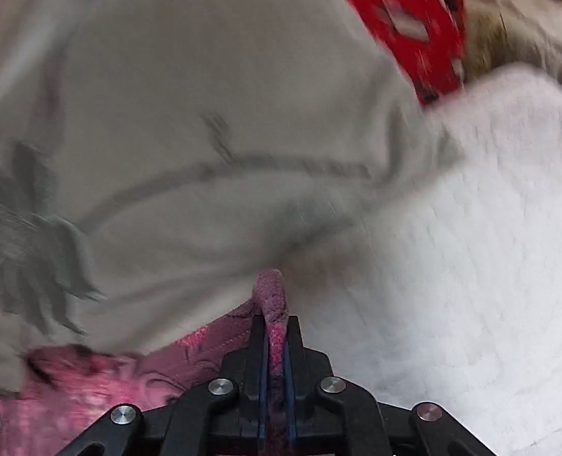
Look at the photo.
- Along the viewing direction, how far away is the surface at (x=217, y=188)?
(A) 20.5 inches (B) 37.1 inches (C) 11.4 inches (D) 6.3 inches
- (D) 6.3 inches
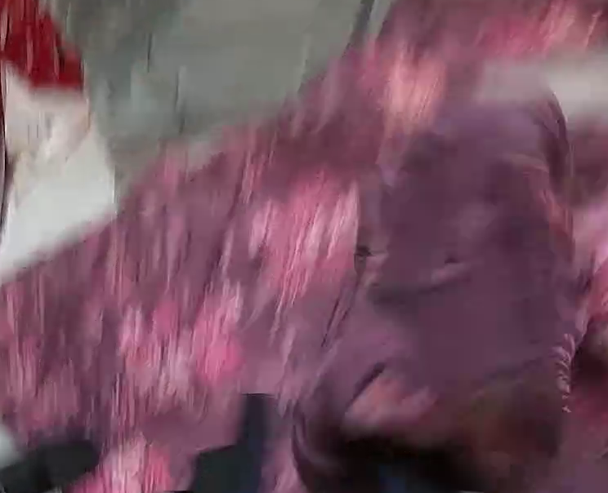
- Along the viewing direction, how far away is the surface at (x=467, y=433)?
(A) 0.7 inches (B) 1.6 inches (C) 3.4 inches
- (C) 3.4 inches
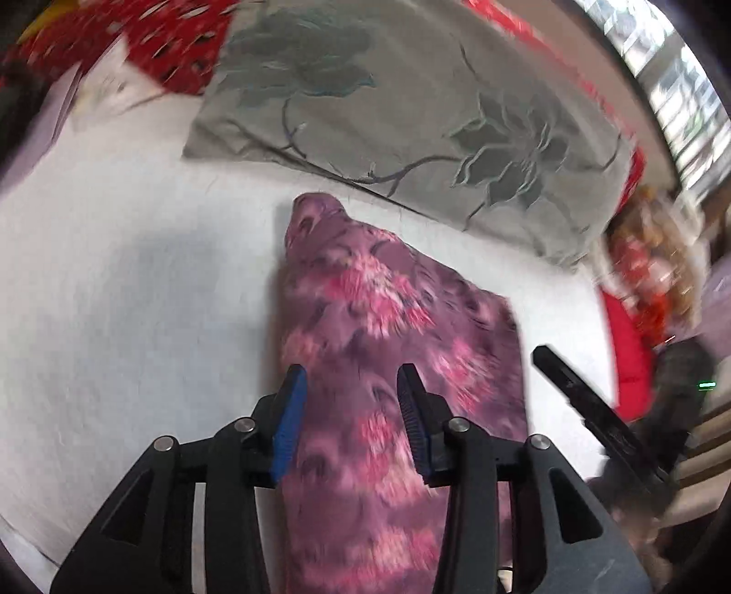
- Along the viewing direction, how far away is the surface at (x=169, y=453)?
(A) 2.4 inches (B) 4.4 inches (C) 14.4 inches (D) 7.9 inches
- (A) 2.4 inches
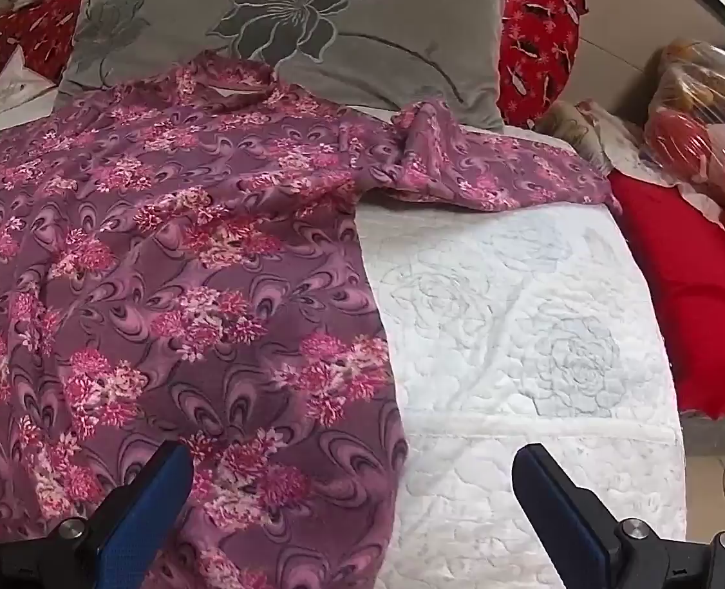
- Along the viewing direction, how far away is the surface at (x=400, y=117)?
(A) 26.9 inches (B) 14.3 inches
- (B) 14.3 inches
